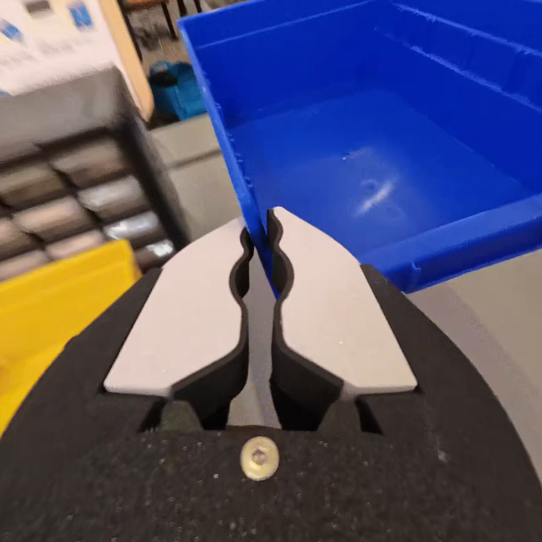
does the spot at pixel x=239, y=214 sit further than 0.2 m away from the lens Yes.
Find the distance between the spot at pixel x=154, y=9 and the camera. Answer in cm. 431.9 cm.
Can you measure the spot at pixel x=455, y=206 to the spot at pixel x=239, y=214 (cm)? 30.5 cm.
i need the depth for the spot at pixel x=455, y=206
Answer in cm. 22.4 cm.
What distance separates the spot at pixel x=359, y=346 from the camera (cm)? 7.4 cm.
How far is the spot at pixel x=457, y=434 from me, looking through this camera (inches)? 2.3 in.
